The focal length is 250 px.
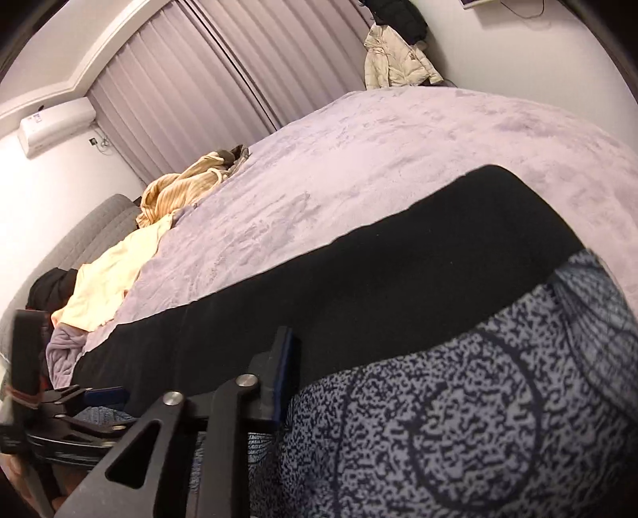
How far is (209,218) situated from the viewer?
0.445 metres

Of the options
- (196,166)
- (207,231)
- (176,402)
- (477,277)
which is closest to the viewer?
(176,402)

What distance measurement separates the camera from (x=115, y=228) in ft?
4.602

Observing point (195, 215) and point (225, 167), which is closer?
point (195, 215)

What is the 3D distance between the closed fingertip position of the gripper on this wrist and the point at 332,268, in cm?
4.0

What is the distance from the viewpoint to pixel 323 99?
1495 millimetres

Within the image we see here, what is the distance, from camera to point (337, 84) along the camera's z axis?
55.58 inches

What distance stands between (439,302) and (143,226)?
1249 millimetres

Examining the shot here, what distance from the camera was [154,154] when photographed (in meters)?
1.739

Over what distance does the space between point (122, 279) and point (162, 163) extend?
1.715 meters

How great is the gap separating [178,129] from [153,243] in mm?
1530

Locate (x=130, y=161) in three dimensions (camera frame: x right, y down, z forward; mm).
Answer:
(-1864, -1135, 1810)

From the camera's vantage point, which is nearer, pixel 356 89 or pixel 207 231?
pixel 207 231

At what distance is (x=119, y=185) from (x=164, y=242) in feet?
6.642

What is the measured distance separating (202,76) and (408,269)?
214.4 cm

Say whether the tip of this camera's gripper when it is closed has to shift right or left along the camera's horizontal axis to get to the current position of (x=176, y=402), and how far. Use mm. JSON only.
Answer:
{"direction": "left", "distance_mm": 46}

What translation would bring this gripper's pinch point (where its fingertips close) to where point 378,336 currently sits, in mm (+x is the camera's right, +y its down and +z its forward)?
(25, -10, -35)

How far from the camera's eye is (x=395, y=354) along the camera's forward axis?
0.277 ft

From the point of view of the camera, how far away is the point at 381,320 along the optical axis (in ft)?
0.326

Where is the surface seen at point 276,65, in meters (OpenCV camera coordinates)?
(-0.264, -1.509, 1.309)

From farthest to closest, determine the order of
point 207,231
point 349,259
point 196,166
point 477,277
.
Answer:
point 196,166 > point 207,231 > point 349,259 > point 477,277

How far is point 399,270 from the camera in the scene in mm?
111

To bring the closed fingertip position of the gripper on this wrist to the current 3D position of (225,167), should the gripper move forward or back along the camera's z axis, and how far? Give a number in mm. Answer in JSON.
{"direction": "forward", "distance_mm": 943}

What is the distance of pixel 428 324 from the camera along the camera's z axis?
8.6 centimetres

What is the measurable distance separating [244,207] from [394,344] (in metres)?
0.330

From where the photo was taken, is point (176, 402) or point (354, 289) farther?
point (354, 289)

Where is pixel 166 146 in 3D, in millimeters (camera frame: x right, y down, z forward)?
(-1295, -1119, 1690)
